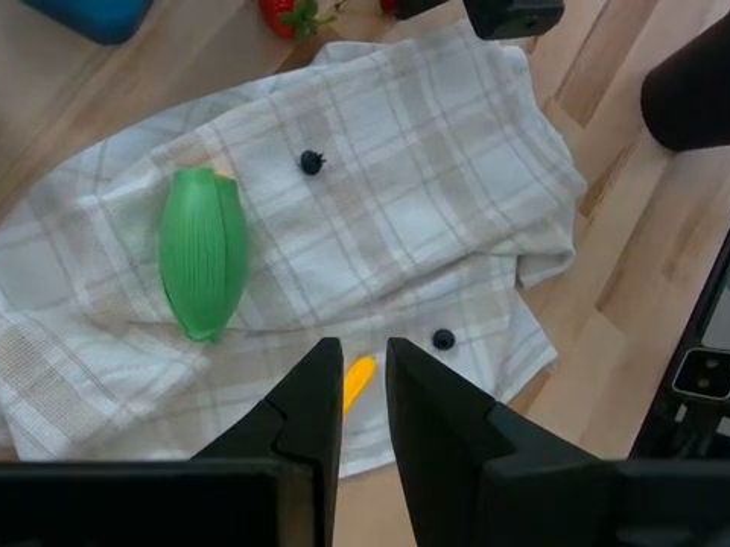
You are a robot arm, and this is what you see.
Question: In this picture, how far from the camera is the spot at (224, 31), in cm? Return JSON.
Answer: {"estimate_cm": 31.3}

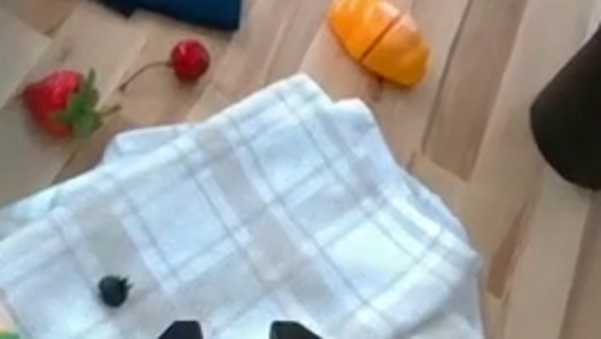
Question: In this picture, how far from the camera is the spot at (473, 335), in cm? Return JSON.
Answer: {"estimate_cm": 40.7}

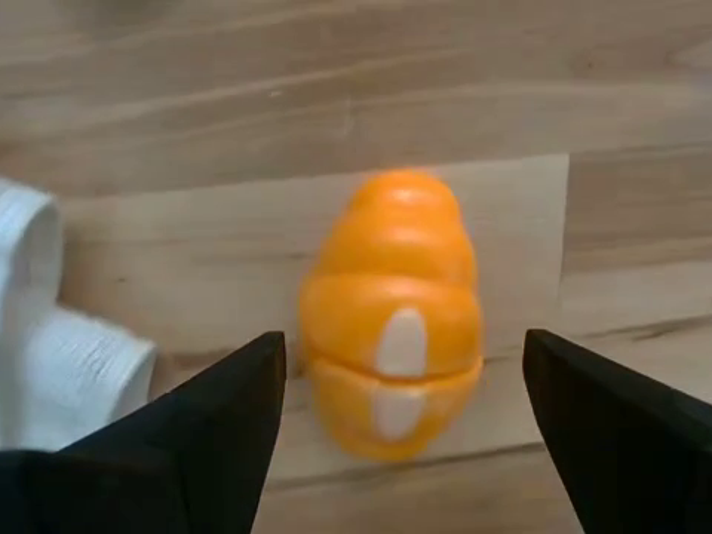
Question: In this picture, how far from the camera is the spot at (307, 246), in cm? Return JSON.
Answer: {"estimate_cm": 12.4}

